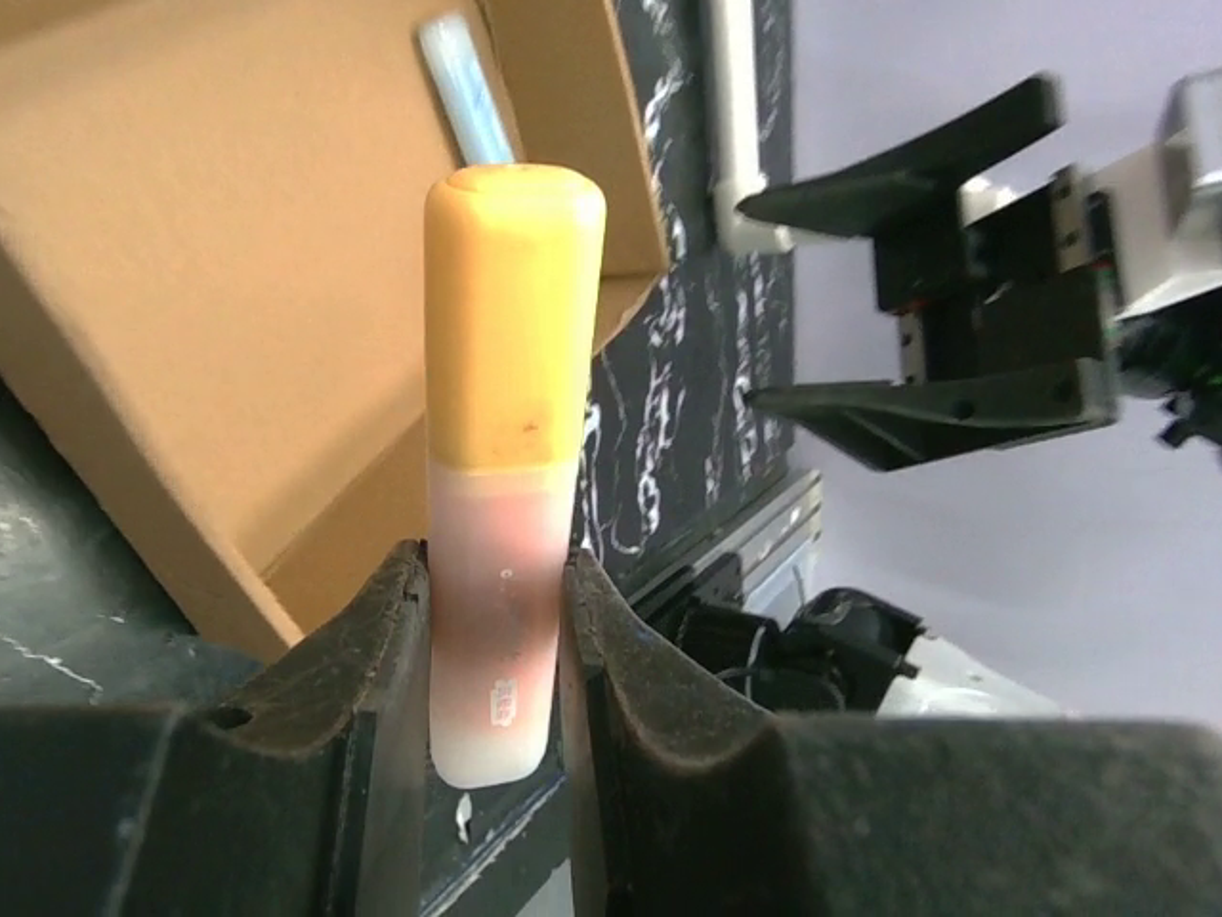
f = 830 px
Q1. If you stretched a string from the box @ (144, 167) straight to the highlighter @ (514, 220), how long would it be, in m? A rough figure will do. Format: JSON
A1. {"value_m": 0.20}

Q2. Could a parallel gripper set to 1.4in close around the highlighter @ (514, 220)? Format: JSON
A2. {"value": true}

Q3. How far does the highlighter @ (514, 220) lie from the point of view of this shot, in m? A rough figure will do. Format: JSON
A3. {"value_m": 0.10}

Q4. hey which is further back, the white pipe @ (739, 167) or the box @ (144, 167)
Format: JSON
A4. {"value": "white pipe"}

